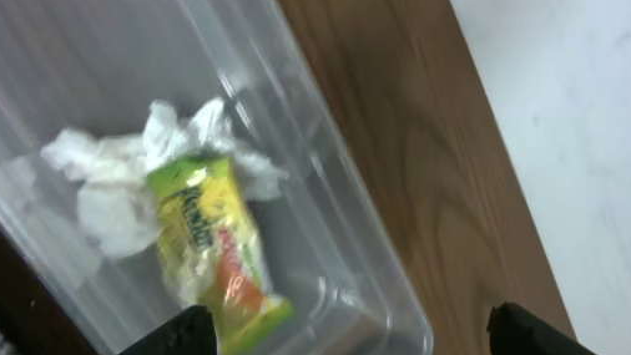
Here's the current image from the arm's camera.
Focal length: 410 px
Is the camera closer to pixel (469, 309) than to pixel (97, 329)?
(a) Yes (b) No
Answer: b
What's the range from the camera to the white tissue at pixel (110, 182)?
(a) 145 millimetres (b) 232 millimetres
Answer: b
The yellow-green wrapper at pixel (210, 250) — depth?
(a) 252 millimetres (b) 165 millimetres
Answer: a
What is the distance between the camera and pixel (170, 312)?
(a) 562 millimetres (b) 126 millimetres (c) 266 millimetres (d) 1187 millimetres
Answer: c
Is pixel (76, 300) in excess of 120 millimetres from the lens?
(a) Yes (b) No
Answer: a
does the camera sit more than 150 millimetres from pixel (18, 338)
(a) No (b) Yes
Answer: b
